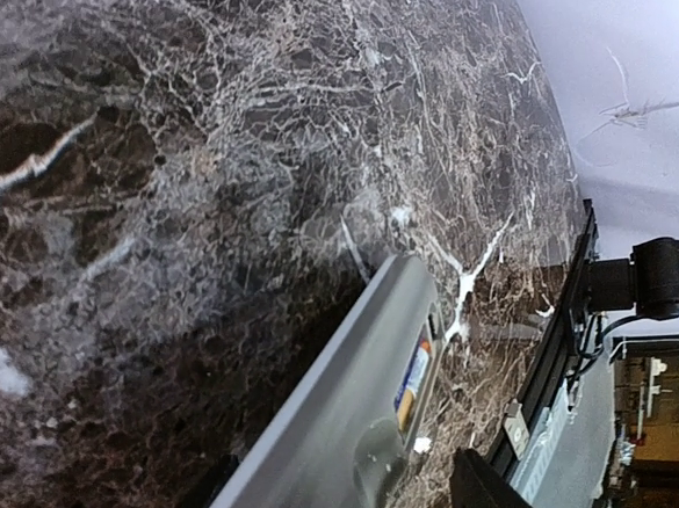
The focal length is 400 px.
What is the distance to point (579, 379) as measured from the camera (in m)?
0.408

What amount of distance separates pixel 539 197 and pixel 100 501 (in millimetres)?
382

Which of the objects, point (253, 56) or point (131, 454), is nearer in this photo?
point (131, 454)

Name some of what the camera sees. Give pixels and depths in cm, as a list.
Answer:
- remote (327, 434): 7.8 cm

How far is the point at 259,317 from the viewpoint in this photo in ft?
0.405

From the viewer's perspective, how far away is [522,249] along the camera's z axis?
29.2 centimetres

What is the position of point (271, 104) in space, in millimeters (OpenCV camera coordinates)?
(-25, -53, 135)

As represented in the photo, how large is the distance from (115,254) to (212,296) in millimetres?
32

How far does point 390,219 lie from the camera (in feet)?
0.575

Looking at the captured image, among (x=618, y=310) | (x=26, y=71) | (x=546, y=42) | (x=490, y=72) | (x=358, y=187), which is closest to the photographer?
(x=26, y=71)

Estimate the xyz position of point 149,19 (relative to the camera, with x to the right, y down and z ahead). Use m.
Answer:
(-0.061, -0.076, 0.102)

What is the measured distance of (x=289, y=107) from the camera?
14.1 cm

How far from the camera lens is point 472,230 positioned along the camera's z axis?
23.1 cm

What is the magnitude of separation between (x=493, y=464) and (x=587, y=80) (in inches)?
21.79

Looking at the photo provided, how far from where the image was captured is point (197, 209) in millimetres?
112

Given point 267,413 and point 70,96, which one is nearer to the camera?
point 70,96

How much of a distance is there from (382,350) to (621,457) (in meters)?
3.828

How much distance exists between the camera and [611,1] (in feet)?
1.313
